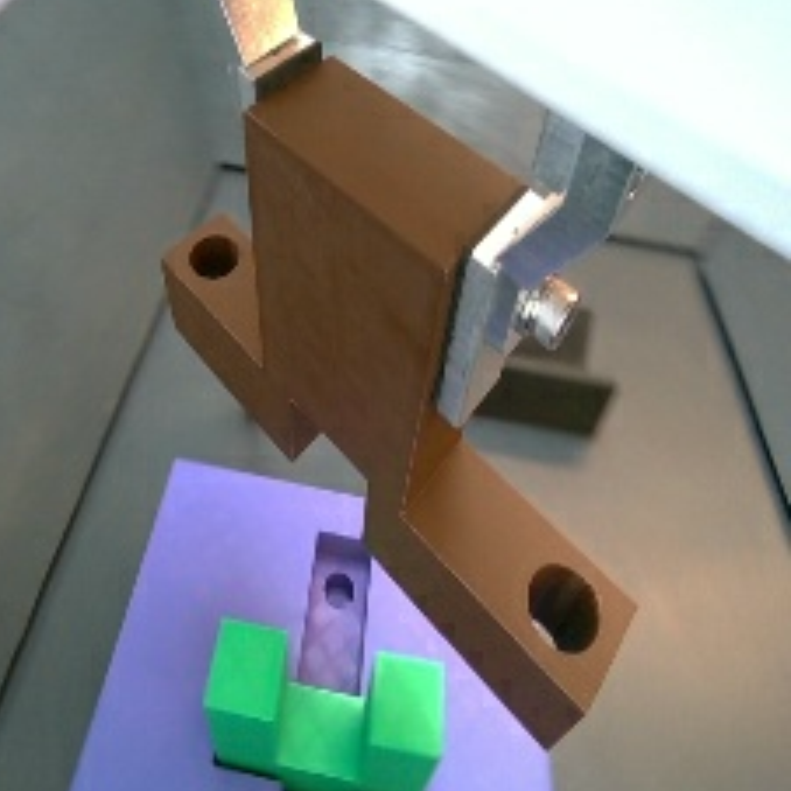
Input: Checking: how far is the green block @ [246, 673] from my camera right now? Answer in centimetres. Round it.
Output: approximately 24 cm
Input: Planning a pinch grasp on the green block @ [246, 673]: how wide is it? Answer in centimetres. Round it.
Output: approximately 3 cm
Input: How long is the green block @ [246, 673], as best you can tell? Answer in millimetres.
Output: approximately 62 mm
